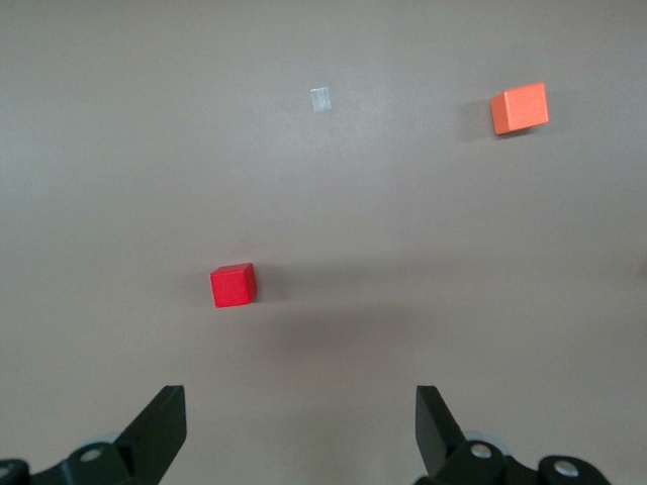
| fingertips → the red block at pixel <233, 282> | 0.371 m |
